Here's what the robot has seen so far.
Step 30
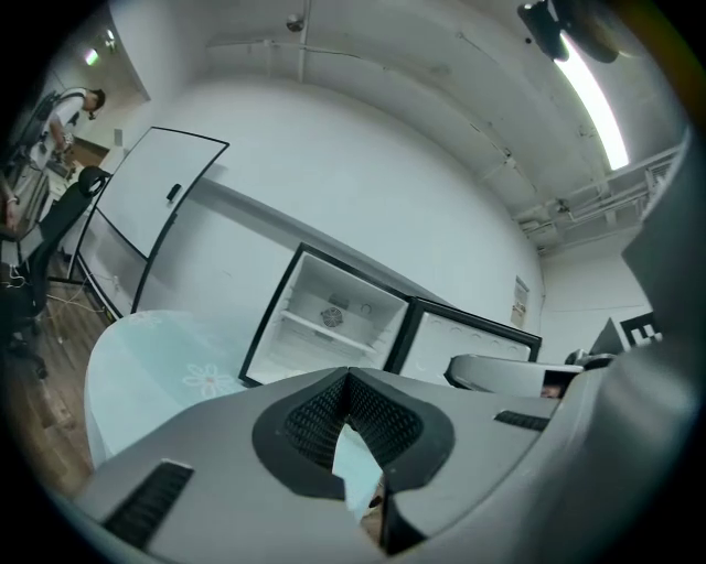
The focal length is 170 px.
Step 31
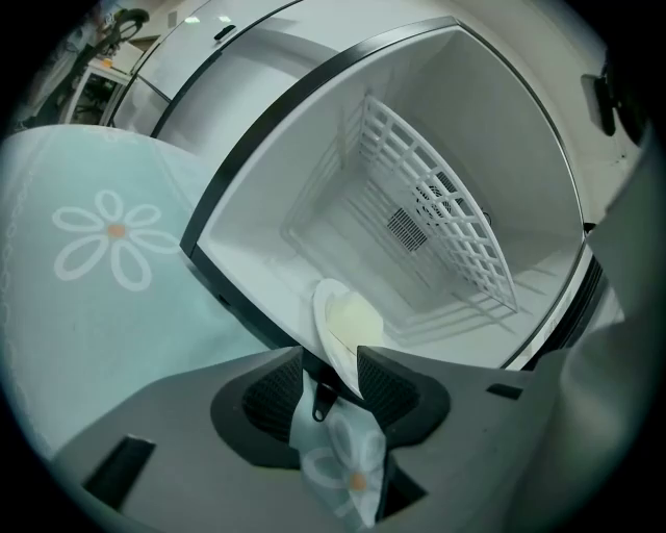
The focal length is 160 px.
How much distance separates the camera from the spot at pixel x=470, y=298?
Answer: 22.7 cm
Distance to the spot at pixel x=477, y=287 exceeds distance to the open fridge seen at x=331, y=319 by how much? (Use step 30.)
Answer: 63.3 cm
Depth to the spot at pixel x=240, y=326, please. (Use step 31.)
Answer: 13.2 cm
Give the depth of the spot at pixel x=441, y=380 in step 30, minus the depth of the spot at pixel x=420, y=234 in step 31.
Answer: 9.9 cm
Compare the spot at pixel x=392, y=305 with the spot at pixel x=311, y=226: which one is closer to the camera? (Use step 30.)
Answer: the spot at pixel x=392, y=305
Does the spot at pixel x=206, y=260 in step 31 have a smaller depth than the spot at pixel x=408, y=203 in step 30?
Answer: yes
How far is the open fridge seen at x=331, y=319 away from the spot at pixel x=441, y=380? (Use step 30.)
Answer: 43.7 cm
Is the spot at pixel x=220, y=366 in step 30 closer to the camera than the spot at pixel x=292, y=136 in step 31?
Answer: no
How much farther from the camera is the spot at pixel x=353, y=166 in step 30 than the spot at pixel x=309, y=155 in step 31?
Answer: 97.8 cm
